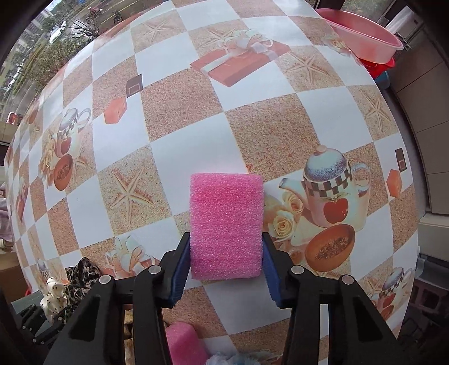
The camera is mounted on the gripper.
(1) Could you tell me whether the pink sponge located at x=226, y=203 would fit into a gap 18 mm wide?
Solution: No
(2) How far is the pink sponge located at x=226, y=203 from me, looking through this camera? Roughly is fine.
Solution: 10 cm
